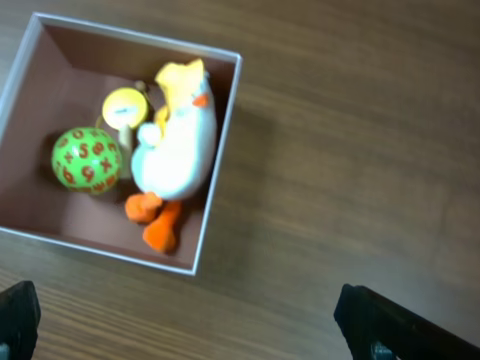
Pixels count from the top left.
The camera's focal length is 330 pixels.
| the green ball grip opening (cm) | 6.3 |
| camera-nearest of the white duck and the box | white duck |
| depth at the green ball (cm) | 29.3 |
